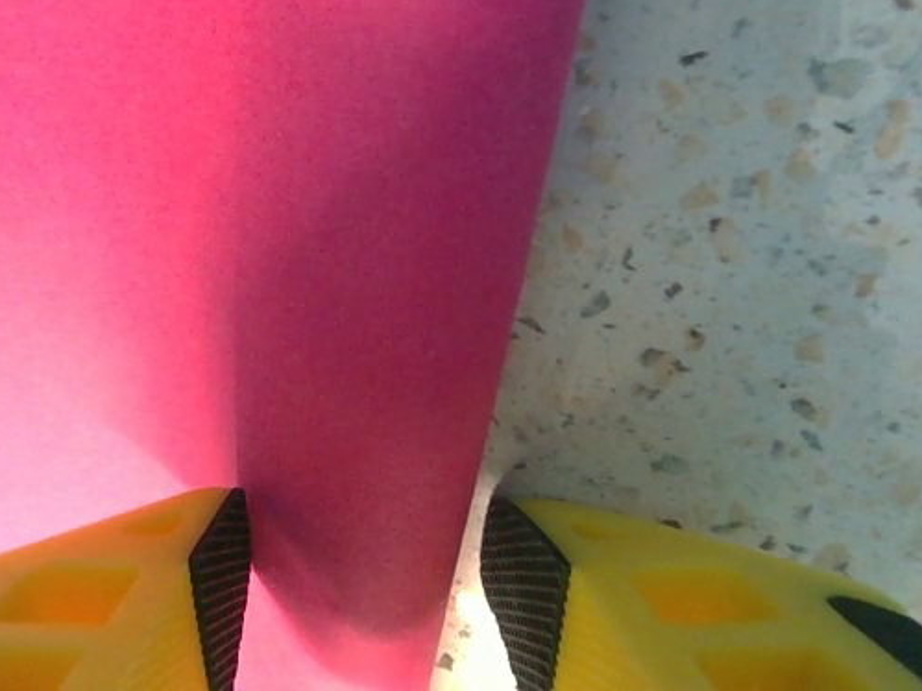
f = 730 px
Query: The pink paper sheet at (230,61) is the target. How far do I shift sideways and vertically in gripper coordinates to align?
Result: 1.6 cm to the left, 5.7 cm up
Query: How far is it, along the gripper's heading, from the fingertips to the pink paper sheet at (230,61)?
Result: 1.0 cm
